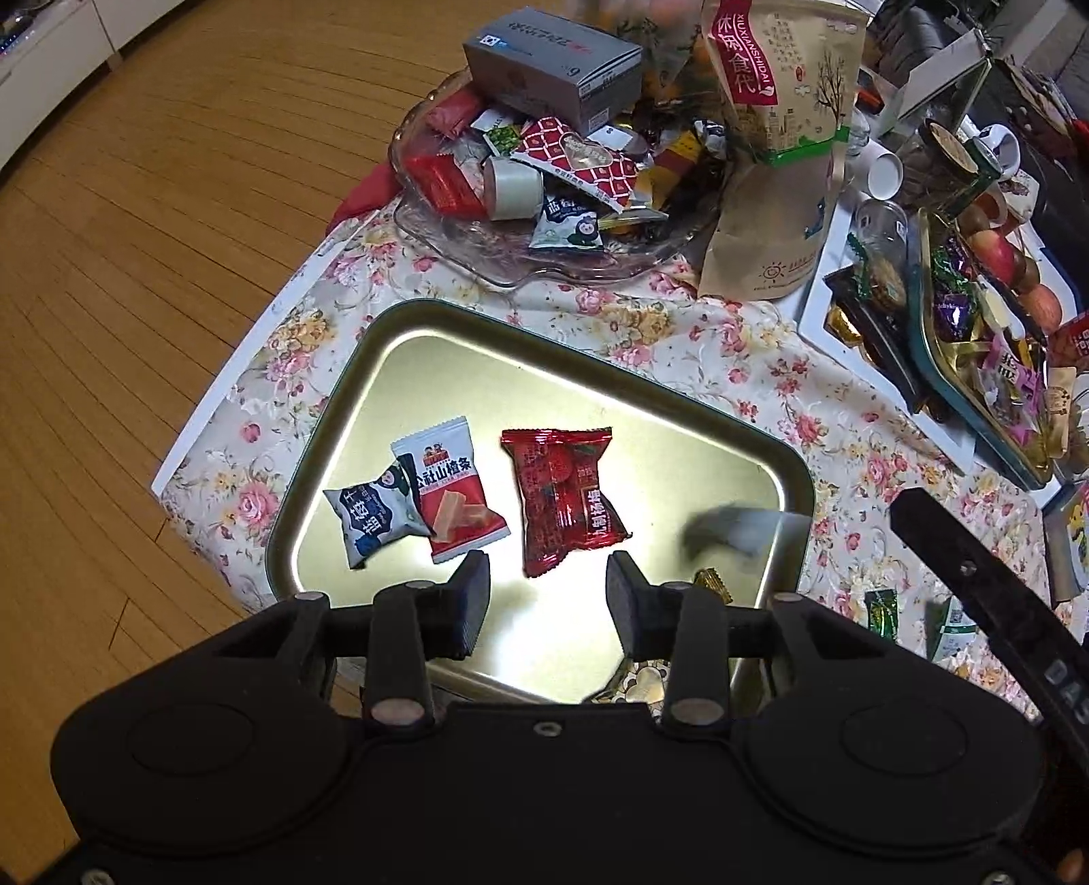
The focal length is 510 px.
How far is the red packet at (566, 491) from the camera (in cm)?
28.8
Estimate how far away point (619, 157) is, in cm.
31.7
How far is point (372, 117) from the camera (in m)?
0.718
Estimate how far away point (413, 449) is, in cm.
28.7
